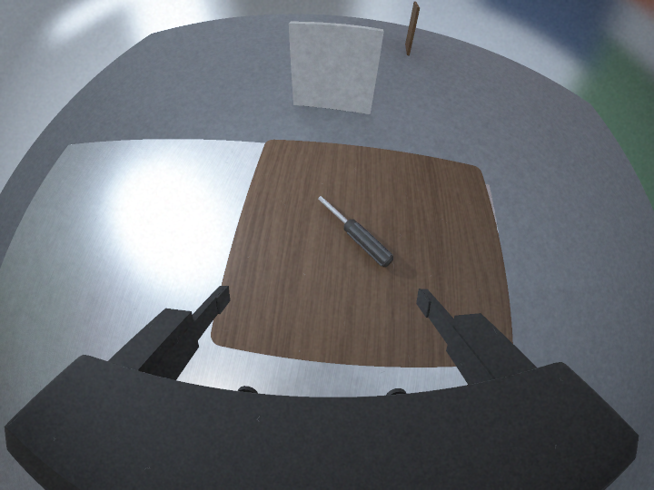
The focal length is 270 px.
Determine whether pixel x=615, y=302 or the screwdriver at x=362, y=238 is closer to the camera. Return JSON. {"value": "screwdriver at x=362, y=238"}
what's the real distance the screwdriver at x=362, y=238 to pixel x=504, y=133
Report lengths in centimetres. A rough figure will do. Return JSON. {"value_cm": 236}
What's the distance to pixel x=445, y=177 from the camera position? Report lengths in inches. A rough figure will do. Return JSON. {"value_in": 16}
